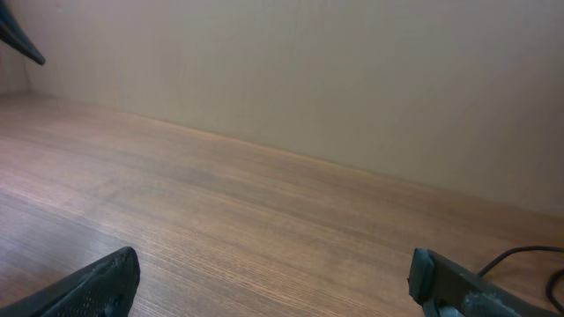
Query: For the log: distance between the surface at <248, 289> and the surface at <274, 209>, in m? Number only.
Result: 0.158
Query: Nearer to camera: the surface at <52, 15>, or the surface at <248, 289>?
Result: surface at <248, 289>
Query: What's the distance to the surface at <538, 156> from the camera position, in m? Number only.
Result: 0.506
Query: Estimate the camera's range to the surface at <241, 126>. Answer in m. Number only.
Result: 0.690
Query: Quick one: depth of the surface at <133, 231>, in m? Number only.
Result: 0.370
